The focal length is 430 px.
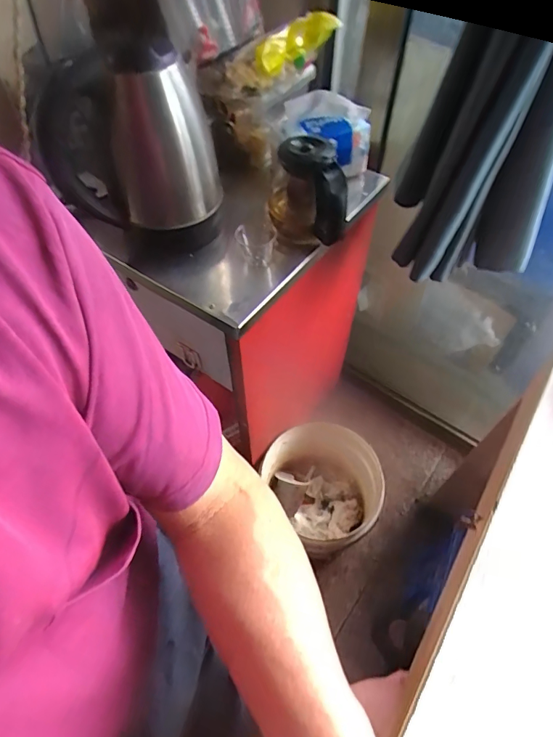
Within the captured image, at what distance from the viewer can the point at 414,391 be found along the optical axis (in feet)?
4.864

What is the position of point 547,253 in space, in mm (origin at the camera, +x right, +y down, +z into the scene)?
(589, -249, 932)

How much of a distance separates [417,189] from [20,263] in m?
0.726

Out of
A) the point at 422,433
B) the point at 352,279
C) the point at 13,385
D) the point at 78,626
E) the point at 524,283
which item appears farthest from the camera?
the point at 422,433

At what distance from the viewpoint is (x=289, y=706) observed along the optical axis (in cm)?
24.5

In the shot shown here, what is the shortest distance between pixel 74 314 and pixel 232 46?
0.725 m

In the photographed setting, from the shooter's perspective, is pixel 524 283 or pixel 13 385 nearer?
pixel 13 385

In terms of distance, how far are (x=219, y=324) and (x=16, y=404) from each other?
38.5cm

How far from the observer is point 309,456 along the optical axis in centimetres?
103.5

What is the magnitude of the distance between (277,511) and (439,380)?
3.907ft

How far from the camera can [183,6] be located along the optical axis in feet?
2.206

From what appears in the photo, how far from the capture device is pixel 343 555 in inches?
42.95

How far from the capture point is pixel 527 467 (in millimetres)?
375

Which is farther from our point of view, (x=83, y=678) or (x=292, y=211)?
(x=292, y=211)

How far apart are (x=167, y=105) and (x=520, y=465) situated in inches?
22.19

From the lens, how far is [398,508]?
44.87 inches

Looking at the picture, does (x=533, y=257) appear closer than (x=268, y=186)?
No

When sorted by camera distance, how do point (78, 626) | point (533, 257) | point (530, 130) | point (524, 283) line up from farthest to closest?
point (524, 283)
point (533, 257)
point (530, 130)
point (78, 626)

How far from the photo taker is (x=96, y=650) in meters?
0.291

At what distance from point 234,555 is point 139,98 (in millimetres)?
524

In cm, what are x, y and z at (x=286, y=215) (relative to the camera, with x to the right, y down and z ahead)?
(1.9, -29.0, 81.8)

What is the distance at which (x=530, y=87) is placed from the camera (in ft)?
1.335

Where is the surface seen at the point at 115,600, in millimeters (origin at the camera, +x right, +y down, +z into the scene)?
(-115, 166, 307)
